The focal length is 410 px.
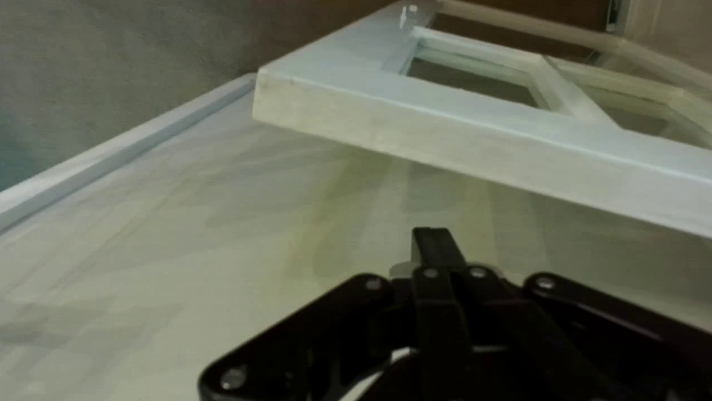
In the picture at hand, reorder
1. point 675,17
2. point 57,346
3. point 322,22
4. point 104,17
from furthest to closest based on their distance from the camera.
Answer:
1. point 104,17
2. point 322,22
3. point 675,17
4. point 57,346

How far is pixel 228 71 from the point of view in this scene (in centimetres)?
122.9

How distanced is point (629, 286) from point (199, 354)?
0.33m

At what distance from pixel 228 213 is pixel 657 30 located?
94.4 cm

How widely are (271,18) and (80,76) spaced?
2.287 feet

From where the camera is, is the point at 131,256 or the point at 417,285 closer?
the point at 417,285

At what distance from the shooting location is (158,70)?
127.3 centimetres

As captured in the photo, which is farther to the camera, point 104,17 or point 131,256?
point 104,17

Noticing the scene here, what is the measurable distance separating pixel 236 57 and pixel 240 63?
0.02 meters

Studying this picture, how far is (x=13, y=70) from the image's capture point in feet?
4.49

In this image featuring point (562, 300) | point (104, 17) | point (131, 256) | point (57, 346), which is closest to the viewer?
point (562, 300)

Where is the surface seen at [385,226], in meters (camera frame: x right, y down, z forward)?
(0.031, 0.027, 0.431)

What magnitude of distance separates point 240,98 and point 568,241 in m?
0.87

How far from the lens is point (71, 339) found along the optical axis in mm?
328

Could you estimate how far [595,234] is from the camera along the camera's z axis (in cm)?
38.3

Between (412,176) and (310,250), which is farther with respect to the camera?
(412,176)

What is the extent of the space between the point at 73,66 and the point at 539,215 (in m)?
1.48

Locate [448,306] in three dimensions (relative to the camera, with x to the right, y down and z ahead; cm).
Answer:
(2.3, 2.7, 10.3)

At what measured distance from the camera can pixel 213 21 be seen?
1162mm

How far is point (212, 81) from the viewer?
1257 millimetres

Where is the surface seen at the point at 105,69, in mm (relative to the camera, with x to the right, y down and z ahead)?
(-788, -412, 1308)

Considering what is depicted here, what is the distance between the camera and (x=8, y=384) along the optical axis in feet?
0.96

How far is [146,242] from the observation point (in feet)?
1.48
